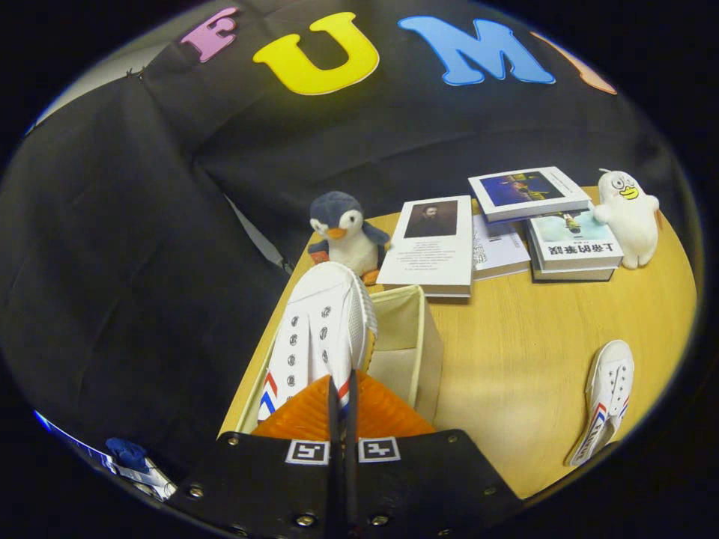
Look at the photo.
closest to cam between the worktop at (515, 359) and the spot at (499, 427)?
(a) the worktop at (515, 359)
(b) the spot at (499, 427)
b
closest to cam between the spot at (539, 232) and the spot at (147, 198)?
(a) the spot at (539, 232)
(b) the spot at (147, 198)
a
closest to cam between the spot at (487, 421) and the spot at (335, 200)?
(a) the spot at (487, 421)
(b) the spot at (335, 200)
a
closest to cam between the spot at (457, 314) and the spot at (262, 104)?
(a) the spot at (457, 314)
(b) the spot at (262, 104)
a
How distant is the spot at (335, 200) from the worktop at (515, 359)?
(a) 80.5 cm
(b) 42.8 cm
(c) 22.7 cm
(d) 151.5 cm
b
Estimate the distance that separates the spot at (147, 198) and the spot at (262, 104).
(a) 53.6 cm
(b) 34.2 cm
a
